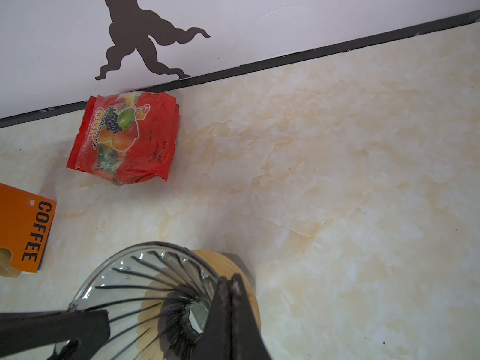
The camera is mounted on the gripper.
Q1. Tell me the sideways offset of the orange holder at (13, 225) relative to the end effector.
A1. 31.4 centimetres to the left

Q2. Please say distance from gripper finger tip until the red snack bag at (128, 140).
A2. 29.2 centimetres

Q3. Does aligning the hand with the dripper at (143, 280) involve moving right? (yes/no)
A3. no

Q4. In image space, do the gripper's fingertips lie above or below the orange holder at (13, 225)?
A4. below

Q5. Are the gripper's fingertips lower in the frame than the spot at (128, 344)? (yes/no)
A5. no

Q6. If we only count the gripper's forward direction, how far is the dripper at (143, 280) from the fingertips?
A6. 3.1 centimetres

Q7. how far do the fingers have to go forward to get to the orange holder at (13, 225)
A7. 17.2 centimetres

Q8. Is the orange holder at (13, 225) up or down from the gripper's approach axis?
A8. down

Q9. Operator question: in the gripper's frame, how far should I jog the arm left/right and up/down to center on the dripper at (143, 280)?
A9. 5.8 centimetres to the left, then 3.8 centimetres down

